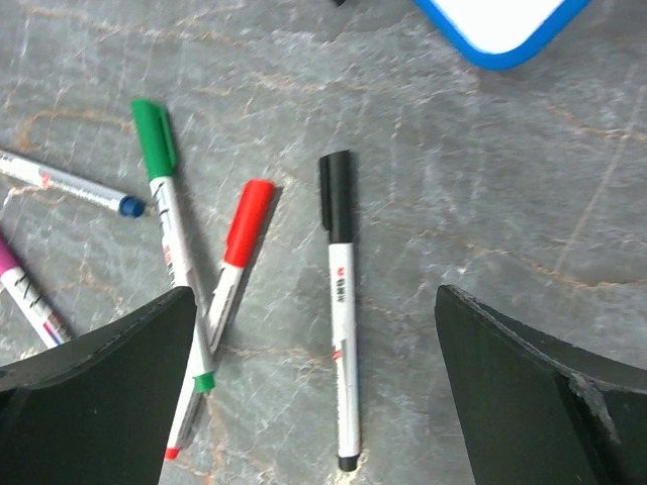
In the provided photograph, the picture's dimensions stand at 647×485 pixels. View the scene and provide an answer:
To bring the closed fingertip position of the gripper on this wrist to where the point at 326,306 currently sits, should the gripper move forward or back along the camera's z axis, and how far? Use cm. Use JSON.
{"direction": "forward", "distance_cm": 5.2}

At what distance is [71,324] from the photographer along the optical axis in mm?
228

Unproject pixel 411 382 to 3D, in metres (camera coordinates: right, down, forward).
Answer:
(0.039, 0.062, 0.193)

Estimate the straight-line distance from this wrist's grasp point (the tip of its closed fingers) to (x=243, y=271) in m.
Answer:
0.065

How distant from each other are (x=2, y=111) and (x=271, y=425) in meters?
0.223

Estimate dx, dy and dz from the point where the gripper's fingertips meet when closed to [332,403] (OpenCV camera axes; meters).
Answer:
(0.007, 0.056, 0.051)

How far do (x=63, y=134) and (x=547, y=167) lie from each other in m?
0.239

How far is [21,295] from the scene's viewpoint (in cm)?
22.4

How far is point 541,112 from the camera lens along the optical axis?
183mm

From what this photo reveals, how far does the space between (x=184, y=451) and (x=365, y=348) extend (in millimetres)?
106

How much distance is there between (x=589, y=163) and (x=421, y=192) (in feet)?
0.225

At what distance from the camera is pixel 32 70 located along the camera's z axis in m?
0.234

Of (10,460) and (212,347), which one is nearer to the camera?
(10,460)

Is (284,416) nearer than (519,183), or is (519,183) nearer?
(519,183)

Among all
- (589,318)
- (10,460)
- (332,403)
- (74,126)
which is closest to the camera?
(10,460)

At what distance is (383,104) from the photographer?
0.196 metres

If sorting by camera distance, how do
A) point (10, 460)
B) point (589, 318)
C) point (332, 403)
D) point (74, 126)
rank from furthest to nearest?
point (74, 126)
point (332, 403)
point (589, 318)
point (10, 460)

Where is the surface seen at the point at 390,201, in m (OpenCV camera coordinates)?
(0.030, -0.018, 0.195)

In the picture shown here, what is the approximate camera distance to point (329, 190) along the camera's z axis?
0.191 m

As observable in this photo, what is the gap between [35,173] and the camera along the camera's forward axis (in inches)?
8.77

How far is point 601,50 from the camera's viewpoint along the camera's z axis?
17.8 cm

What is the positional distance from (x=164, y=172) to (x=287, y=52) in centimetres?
8.1

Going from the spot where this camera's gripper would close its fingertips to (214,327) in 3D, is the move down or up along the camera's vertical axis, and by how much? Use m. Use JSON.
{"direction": "down", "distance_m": 0.022}

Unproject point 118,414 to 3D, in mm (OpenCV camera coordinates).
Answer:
(-44, 37, 92)

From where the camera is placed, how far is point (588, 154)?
17.9 centimetres

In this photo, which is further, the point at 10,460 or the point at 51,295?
the point at 51,295
